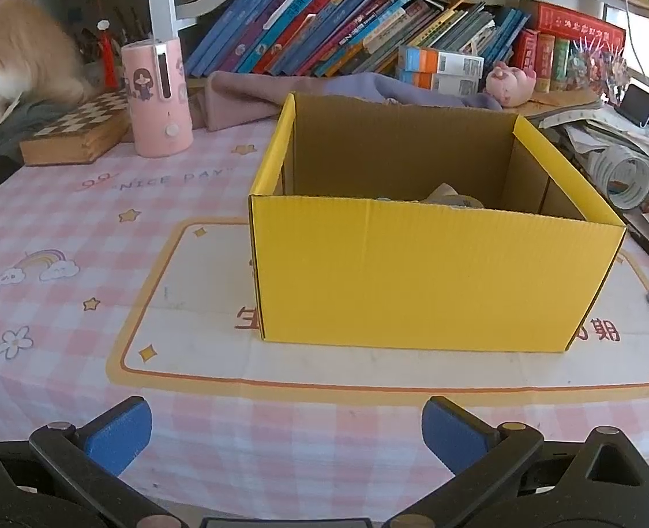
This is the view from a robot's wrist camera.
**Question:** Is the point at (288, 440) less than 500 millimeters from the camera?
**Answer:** yes

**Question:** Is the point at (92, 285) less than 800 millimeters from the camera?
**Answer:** yes

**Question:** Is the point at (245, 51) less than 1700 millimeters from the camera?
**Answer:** yes

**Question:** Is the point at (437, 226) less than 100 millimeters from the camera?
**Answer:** no

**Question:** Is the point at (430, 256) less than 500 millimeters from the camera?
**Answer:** yes

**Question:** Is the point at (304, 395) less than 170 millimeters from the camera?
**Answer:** no

